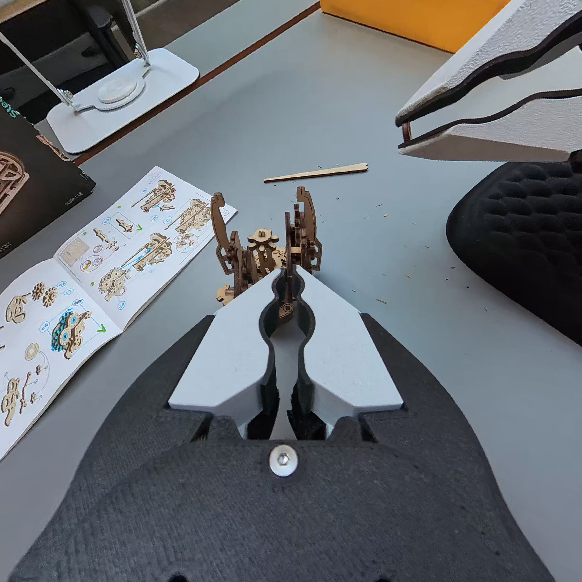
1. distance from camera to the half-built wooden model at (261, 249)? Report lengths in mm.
About 147 millimetres.
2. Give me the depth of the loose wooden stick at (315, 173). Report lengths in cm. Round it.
25 centimetres from the camera.
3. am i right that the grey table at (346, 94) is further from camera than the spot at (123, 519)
yes
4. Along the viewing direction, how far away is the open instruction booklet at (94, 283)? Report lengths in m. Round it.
Maybe 0.23 metres.
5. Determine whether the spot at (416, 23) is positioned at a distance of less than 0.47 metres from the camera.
yes
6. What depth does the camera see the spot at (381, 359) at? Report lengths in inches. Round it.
Roughly 3 inches.
